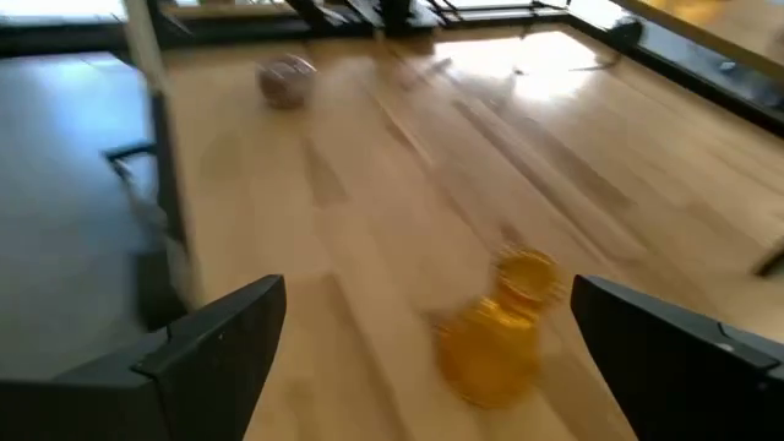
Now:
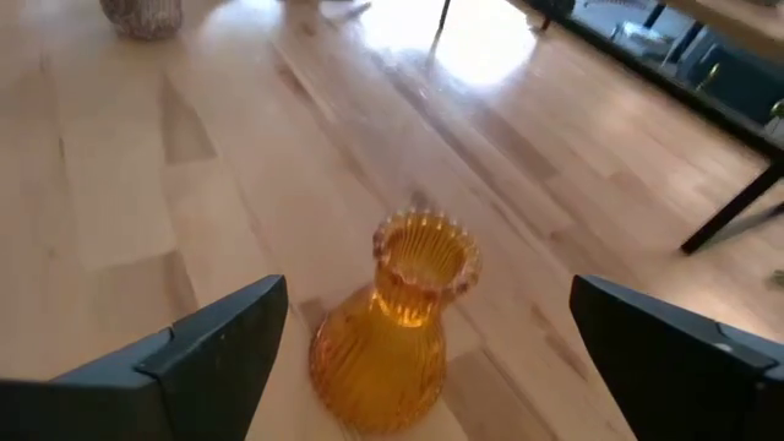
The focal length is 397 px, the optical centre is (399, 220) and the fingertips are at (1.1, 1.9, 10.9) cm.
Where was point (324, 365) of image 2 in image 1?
[449, 355]
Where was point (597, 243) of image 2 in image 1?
[670, 268]
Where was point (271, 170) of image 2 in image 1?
[389, 209]
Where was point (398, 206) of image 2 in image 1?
[492, 237]
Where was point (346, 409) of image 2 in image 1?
[465, 388]
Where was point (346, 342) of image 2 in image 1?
[467, 338]
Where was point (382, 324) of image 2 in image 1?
[496, 325]
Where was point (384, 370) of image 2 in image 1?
[495, 359]
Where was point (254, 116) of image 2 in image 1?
[372, 166]
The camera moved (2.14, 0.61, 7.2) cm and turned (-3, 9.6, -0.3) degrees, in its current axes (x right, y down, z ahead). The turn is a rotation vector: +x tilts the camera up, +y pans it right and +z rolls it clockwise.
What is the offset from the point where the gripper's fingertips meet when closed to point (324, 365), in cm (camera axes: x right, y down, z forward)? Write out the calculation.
Same point in image 1: (449, 355)
Lens distortion: small
Corrected for the turn = (449, 355) rotated by (3, -9.6, 0.3) degrees = (381, 331)
Disparity in x = 381 − 324 = 57 px
Pixels from centre = 381 − 399 = -18 px
Depth = (focal length × move right − pixels from centre × move ahead) / disparity = (397 × 2.14 − (-18) × 7.2) / 57 = (849.58 − (-129.6)) / 57 = 979.18 / 57 = 17.2 cm
Right of the camera = (x − centre x) × depth / focal length = (324 − 399) × 17.2 / 397 = -3.2 cm
Down from the camera = (y − centre y) × depth / focal length = (365 − 220) × 17.2 / 397 = 6.3 cm
Offset = (right, down, depth) − fingertips = (-3.2, 6.3, 17.2) − (1.1, 1.9, 10.9) = (-4.3, 4.4, 6.3) cm
Between the fingers? no
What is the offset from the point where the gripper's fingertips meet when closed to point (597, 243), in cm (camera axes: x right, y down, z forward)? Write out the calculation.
Same point in image 1: (670, 268)
Lens distortion: small, but the parallax is too slight for a reliable depth
Estimated depth ≈ 30.1 cm
Right of the camera = (x − centre x) × depth / focal length = (597 − 399) × 30.1 / 397 = 15.0 cm
Down from the camera = (y − centre y) × depth / focal length = (243 − 220) × 30.1 / 397 = 1.7 cm
Offset = (right, down, depth) − fingertips = (15.0, 1.7, 30.1) − (1.1, 1.9, 10.9) = (13.9, -0.2, 19.2) cm
Between the fingers? no
